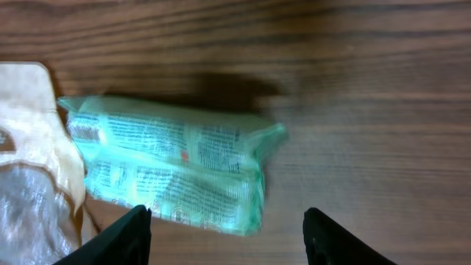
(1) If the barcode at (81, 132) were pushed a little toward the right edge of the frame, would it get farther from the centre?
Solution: no
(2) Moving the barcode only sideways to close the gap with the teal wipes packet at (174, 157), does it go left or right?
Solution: right
